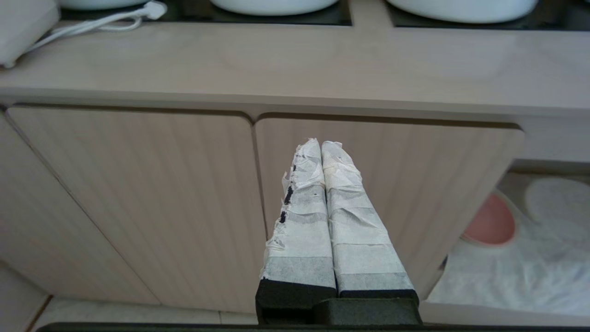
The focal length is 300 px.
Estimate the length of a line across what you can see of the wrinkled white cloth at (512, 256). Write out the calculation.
Actual span ~ 39.3 cm
Edges: (508, 309), (520, 174)
Span in pixels = sqrt((520 - 508)**2 + (309 - 174)**2) = 136 px
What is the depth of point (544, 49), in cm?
53.1
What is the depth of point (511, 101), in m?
0.408
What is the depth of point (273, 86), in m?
0.441
